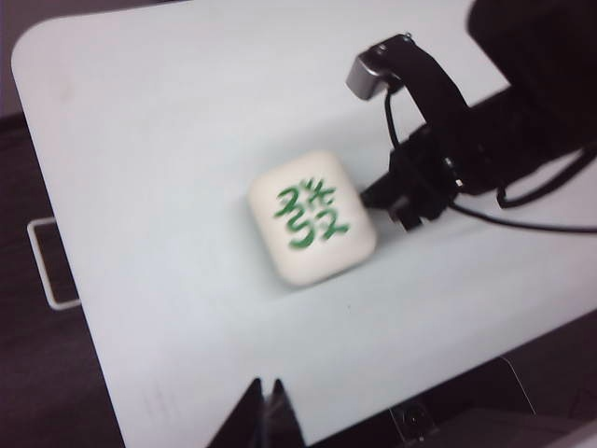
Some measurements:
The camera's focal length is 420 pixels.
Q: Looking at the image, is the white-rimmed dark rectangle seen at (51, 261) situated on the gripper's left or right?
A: left
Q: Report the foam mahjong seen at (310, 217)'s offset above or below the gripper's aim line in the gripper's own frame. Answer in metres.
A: It's 0.077 m down.
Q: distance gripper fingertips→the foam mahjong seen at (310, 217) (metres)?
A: Something like 0.243 m.
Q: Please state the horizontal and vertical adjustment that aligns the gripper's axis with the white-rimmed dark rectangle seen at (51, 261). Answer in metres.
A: It's 0.229 m left and 0.141 m down.
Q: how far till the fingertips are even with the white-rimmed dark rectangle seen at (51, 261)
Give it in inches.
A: 10.3 in ahead.
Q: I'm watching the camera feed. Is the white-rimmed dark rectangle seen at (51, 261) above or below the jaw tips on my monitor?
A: In the 2D image, the white-rimmed dark rectangle seen at (51, 261) is above the jaw tips.
